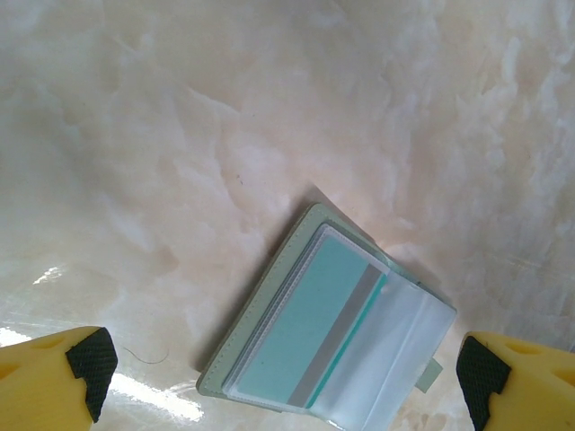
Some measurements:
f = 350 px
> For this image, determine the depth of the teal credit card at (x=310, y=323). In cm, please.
17.8 centimetres
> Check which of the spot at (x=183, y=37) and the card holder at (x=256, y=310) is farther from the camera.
The card holder at (x=256, y=310)
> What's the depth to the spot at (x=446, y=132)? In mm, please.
206 millimetres
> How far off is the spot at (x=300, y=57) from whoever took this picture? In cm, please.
15.2 centimetres
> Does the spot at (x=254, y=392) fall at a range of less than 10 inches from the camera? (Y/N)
Y
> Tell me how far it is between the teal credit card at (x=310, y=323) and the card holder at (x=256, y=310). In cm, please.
3.1 centimetres
